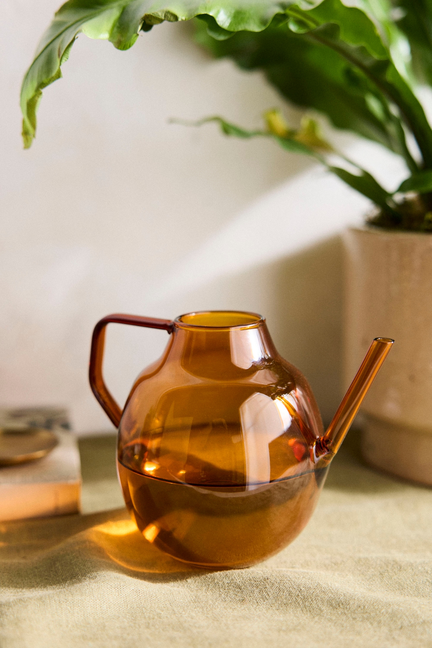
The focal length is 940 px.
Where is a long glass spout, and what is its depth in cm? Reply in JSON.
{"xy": [353, 399], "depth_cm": 54.0}
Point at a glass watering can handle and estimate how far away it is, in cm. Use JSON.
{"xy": [99, 357], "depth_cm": 58.5}
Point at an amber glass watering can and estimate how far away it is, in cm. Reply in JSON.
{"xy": [222, 438], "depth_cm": 50.5}
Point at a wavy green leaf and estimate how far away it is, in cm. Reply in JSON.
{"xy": [316, 81], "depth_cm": 71.8}
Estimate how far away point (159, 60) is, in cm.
71.2
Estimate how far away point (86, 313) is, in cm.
73.8
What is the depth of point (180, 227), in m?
0.743
